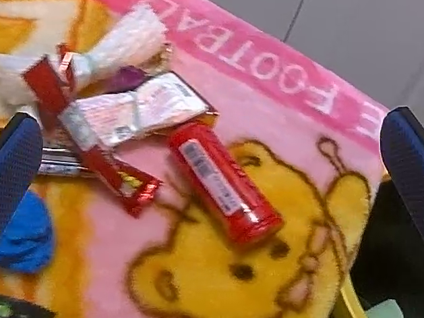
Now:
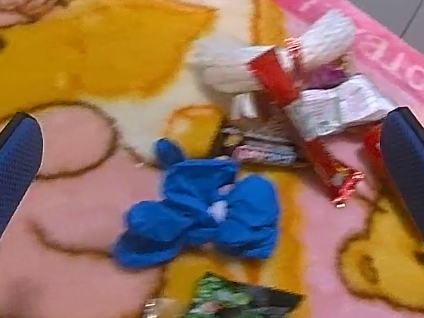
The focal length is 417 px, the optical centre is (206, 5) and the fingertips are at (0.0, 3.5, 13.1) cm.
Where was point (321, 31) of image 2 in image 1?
[124, 31]
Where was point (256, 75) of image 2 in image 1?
[30, 86]
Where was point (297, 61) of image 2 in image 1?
[69, 67]
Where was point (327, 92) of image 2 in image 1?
[123, 95]
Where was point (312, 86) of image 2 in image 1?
[110, 91]
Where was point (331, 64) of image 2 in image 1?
[143, 64]
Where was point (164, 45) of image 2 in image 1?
out of view
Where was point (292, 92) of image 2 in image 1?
[62, 100]
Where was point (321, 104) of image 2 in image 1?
[115, 109]
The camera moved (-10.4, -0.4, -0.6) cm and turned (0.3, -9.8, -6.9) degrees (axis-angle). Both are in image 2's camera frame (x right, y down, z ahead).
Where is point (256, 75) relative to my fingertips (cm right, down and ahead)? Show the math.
Match in image 1: (30, 86)
Lens distortion: too large to triangulate
Depth by eye ≈ 26.2 cm
Right of the camera = (x − centre x) × depth / focal length = (256 − 206) × 26.2 / 417 = 3.1 cm
Down from the camera = (y − centre y) × depth / focal length = (75 − 5) × 26.2 / 417 = 4.4 cm
From the fingertips = (right, down, depth) − fingertips = (3.1, 4.4, 26.2) − (0.0, 3.5, 13.1) = (3.1, 0.9, 13.1) cm
Between the fingers? no
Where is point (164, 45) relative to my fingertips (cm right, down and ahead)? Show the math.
Match in image 1: out of view, so can't triangulate
Depth by eye ≈ 32.7 cm
Right of the camera = (x − centre x) × depth / focal length = (164 − 206) × 32.7 / 417 = -3.3 cm
Down from the camera = (y − centre y) × depth / focal length = (45 − 5) × 32.7 / 417 = 3.1 cm
From the fingertips = (right, down, depth) − fingertips = (-3.3, 3.1, 32.7) − (0.0, 3.5, 13.1) = (-3.3, -0.4, 19.6) cm
Between the fingers? no
